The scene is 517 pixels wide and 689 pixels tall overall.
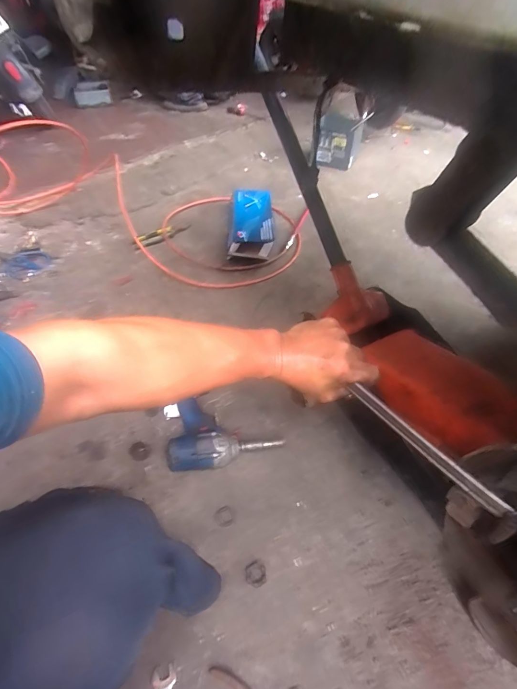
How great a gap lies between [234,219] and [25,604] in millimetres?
1089

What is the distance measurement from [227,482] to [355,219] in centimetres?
99.3

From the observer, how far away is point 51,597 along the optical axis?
0.178 meters

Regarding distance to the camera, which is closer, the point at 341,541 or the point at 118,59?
the point at 118,59

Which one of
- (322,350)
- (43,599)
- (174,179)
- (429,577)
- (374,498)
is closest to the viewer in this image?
(43,599)

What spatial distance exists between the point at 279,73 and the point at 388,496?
73.4 cm

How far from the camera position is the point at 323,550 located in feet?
1.880

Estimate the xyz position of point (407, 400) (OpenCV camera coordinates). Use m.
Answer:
(0.237, 0.090, 0.582)

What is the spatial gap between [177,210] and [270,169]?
0.512m

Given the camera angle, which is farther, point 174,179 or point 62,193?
point 174,179

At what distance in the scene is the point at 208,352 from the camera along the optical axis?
12.75 inches

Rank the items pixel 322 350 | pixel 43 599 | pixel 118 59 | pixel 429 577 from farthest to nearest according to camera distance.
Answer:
pixel 429 577 → pixel 118 59 → pixel 322 350 → pixel 43 599

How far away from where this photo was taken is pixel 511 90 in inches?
9.80

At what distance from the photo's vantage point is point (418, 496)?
63.1 cm

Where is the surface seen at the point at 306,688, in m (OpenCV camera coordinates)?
(0.062, 0.440, 0.470)

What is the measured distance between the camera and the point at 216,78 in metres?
0.533

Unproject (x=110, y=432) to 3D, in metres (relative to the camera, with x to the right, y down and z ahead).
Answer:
(-0.281, 0.167, 0.697)

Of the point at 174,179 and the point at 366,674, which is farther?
the point at 174,179

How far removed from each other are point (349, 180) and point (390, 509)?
131.6 cm

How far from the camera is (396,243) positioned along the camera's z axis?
1187 millimetres

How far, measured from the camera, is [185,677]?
0.472 m

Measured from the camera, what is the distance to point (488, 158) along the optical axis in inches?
10.97

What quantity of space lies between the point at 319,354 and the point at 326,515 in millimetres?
363
